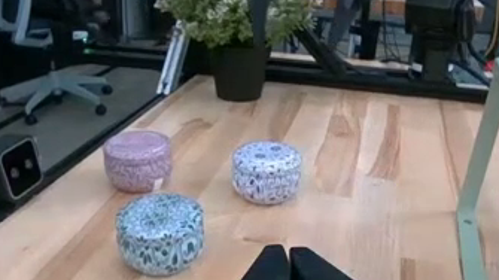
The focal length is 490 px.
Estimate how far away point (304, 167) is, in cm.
50.8
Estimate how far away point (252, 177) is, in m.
0.42
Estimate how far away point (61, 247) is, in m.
0.37
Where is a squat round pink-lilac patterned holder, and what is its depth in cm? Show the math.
Pixel: (139, 163)
Edge pixels: (106, 162), (172, 162)
Apparent size = 172 - 106 = 66 px
True size ~ 5.8 cm
Depth = focal length * true size / apparent size = 490 * 5.8 / 66 = 43.1 cm
